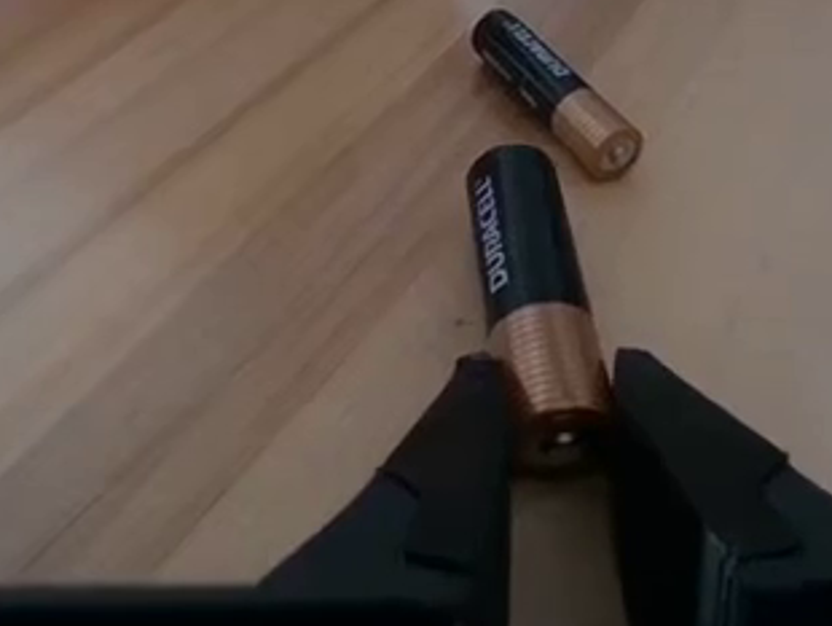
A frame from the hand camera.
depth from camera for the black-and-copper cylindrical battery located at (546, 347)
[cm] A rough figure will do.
10
